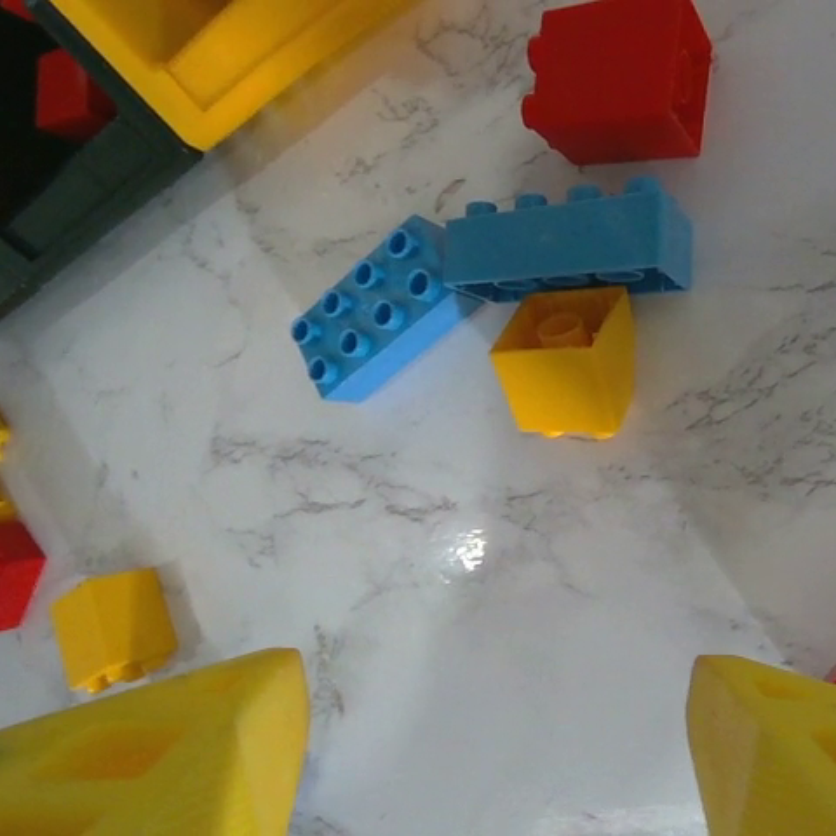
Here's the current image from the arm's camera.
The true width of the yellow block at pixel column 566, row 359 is 4.1 centimeters.
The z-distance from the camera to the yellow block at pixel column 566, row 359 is 17.9 centimeters.
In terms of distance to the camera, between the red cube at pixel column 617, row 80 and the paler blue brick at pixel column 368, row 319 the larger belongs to the paler blue brick.
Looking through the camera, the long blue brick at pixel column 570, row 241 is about 17.8 centimeters away.
